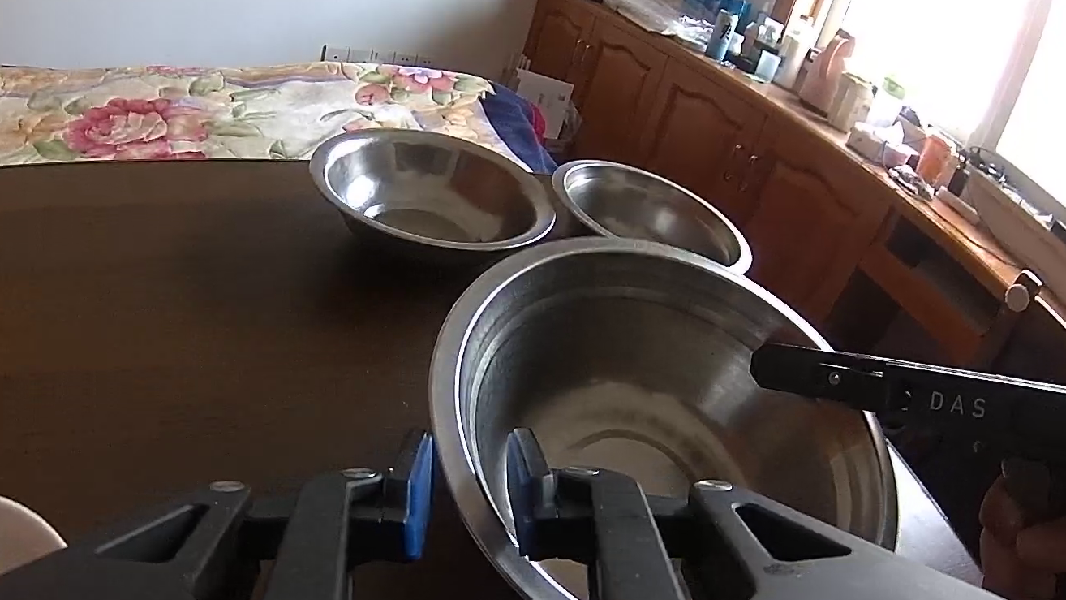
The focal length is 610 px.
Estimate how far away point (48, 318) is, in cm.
22.0
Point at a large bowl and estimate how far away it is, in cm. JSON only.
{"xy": [616, 348], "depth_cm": 22.8}
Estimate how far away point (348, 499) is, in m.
0.091
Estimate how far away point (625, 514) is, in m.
0.086
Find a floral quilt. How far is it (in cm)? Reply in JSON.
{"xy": [45, 106], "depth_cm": 87.7}
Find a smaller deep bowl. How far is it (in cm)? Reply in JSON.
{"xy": [423, 194], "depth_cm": 36.0}
